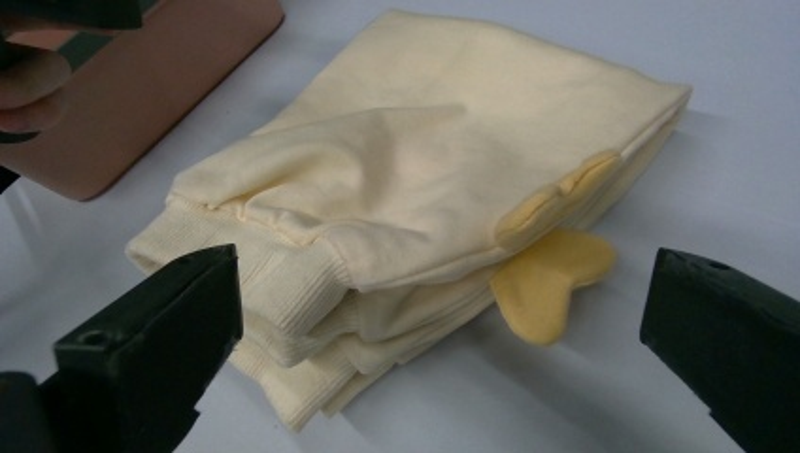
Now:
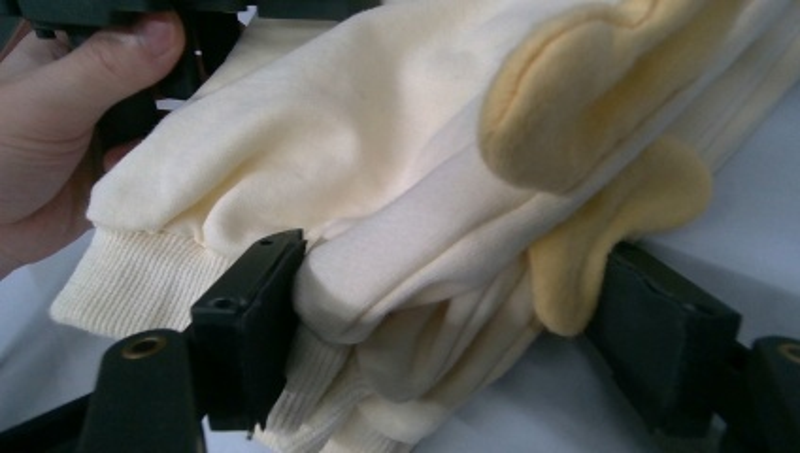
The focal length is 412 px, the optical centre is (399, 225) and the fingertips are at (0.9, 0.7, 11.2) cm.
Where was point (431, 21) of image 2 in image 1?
[422, 121]
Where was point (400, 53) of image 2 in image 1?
[399, 135]
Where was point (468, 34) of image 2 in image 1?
[446, 135]
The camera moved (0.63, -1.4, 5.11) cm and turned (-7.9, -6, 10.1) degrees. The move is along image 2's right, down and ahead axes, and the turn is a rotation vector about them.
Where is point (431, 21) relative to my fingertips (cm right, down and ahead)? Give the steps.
In image 1: (422, 121)
Lens distortion: small
With the camera's turn undone = (422, 121) rotated by (7.9, 6, -10.1) degrees = (443, 50)
Shift in y = 50 - 21 = 29 px
Pixels from centre = 50 - 225 = -175 px
Depth = (focal length × move down - pixels from centre × move ahead) / shift = (412 × (-1.4) - (-175) × 5.11) / 29 = (-576.8 - (-894.25)) / 29 = 317.45 / 29 = 10.9 cm
Right of the camera = (x - centre x) × depth / focal length = (431 - 399) × 10.9 / 412 = 0.8 cm
Down from the camera = (y - centre y) × depth / focal length = (21 - 225) × 10.9 / 412 = -5.4 cm
From the fingertips = (right, down, depth) - fingertips = (0.8, -5.4, 10.9) - (0.9, 0.7, 11.2) = (-0.1, -6.1, -0.3) cm
Between the fingers? no
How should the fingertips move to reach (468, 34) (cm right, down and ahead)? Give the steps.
In image 1: (446, 135)
Lens distortion: small
With the camera's turn undone = (446, 135) rotated by (7.9, 6, -10.1) degrees = (470, 60)
Shift in y = 60 - 34 = 26 px
Pixels from centre = 60 - 225 = -165 px
Depth = (focal length × move down - pixels from centre × move ahead) / shift = (412 × (-1.4) - (-165) × 5.11) / 26 = (-576.8 - (-843.15)) / 26 = 266.35 / 26 = 10.2 cm
Right of the camera = (x - centre x) × depth / focal length = (468 - 399) × 10.2 / 412 = 1.7 cm
Down from the camera = (y - centre y) × depth / focal length = (34 - 225) × 10.2 / 412 = -4.7 cm
From the fingertips = (right, down, depth) - fingertips = (1.7, -4.7, 10.2) - (0.9, 0.7, 11.2) = (0.8, -5.4, -1.0) cm
Between the fingers? no
